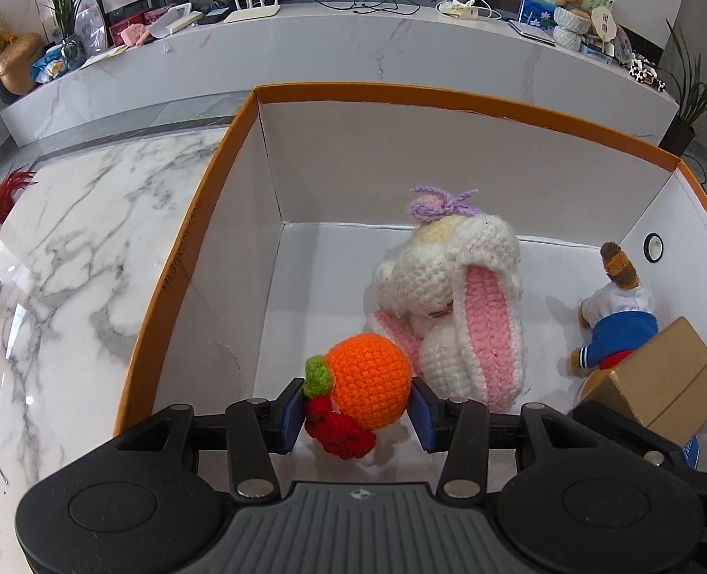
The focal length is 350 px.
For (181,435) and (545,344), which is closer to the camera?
(181,435)

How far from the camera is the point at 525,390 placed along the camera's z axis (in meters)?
0.193

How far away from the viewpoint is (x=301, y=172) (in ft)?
0.701

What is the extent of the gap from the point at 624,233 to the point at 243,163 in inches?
11.42

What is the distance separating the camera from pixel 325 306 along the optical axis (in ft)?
0.731

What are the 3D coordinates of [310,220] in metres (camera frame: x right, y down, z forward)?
(-0.031, -0.048, 0.254)

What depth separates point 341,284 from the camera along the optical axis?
23.1cm

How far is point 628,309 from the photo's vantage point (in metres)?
0.164

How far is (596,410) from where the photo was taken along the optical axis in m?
0.099

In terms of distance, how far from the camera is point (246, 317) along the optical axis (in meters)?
0.184

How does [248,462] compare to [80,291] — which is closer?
[248,462]

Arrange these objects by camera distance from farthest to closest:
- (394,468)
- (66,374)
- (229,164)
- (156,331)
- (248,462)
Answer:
(66,374) → (394,468) → (229,164) → (156,331) → (248,462)

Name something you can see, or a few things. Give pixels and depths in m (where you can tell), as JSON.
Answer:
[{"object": "crocheted rabbit", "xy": [452, 312]}, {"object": "marble desk", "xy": [76, 251], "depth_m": 0.257}, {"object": "orange-rimmed box", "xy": [184, 266], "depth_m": 0.113}, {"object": "crocheted orange ball", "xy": [367, 381], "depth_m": 0.126}, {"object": "plush toy", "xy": [616, 312], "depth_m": 0.171}]

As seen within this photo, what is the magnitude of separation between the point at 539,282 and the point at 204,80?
139.8cm

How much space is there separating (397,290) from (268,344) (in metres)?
0.088

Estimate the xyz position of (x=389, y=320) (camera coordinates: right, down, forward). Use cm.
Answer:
(2.0, 1.9, 19.9)

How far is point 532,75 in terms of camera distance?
1000 millimetres

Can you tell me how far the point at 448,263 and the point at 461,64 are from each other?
1.223 m
